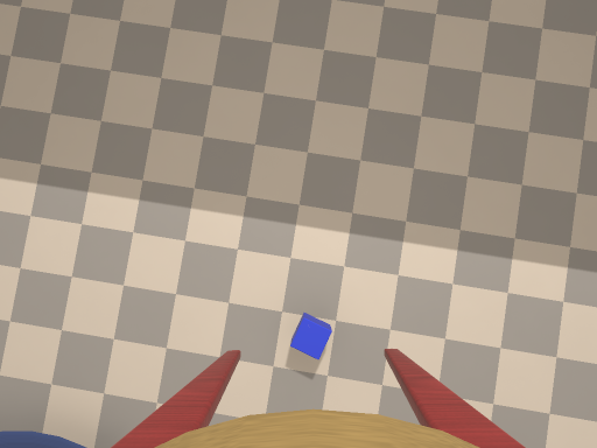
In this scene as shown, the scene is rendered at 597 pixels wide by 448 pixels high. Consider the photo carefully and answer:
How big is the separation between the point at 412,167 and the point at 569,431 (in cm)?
23.3

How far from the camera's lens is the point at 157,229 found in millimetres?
301

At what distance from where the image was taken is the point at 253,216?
0.299 meters

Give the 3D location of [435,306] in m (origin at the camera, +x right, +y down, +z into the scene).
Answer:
(0.106, 0.064, 0.292)

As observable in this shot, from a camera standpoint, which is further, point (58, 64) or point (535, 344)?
point (58, 64)

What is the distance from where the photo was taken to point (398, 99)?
0.990ft

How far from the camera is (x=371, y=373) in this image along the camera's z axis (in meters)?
0.290

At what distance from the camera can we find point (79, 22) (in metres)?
0.312

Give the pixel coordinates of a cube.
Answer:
[310,336]

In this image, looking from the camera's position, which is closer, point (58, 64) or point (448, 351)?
point (448, 351)

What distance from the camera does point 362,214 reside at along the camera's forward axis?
29.7 centimetres

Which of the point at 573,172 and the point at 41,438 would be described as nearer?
the point at 41,438

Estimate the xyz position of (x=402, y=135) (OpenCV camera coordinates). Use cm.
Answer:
(8.3, -7.0, 30.0)

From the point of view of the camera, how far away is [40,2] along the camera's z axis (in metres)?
0.314

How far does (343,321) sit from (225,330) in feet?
0.304

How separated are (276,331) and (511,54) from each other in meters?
0.289

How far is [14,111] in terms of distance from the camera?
30.9 cm

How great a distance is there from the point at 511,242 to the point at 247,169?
0.705 ft
